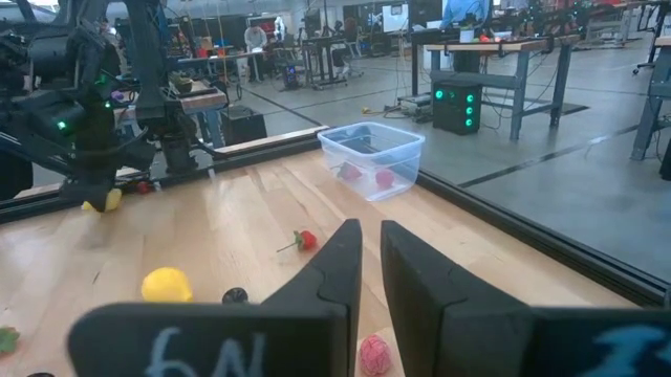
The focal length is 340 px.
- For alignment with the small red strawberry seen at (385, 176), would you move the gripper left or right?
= right
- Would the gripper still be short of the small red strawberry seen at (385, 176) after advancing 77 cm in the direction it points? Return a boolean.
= False
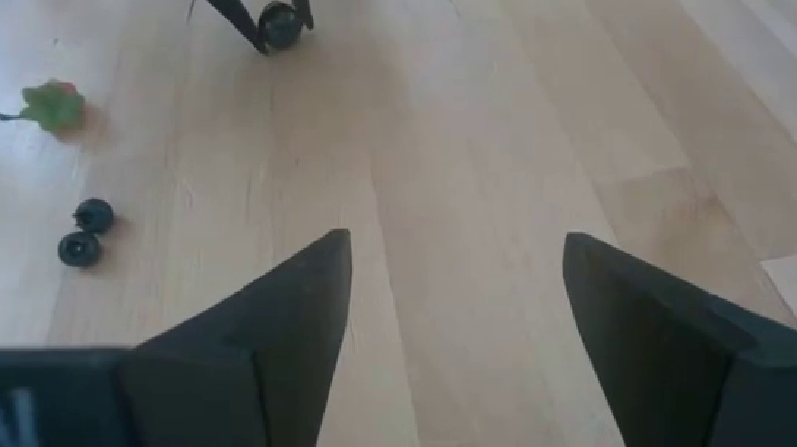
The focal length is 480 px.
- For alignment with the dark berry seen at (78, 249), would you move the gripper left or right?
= left
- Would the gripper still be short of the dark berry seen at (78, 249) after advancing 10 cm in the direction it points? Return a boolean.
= False
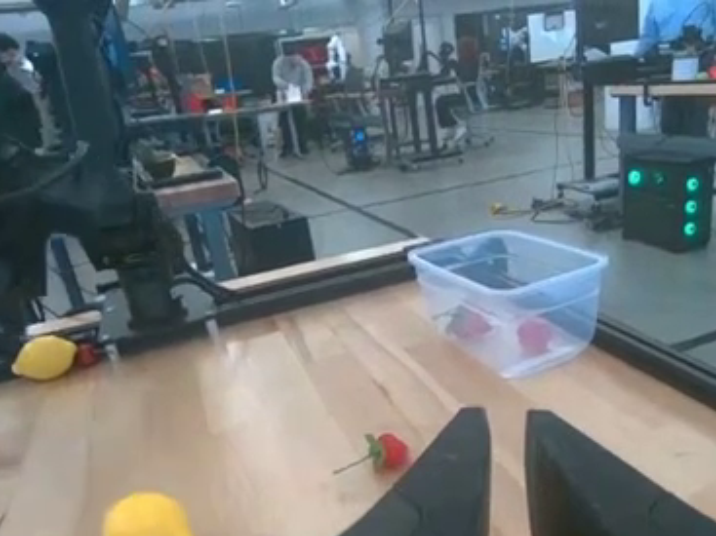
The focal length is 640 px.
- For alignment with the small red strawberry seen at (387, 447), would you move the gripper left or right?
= left
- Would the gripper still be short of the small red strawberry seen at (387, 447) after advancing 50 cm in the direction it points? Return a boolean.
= False
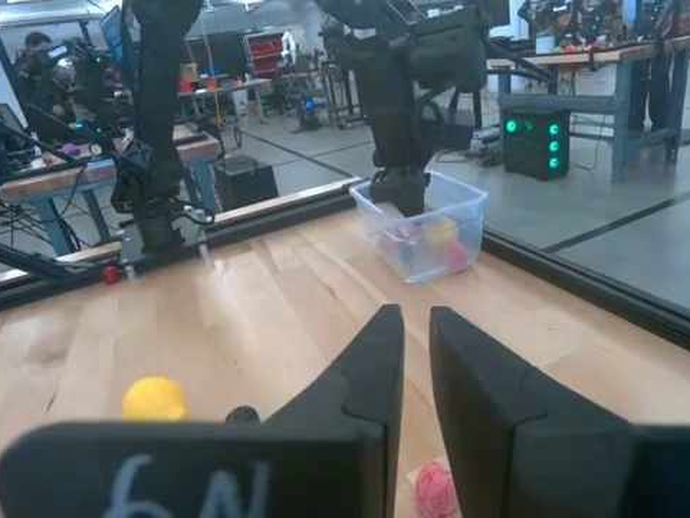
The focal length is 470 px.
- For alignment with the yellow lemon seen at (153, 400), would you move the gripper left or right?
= left
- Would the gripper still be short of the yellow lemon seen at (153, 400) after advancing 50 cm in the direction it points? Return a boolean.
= False
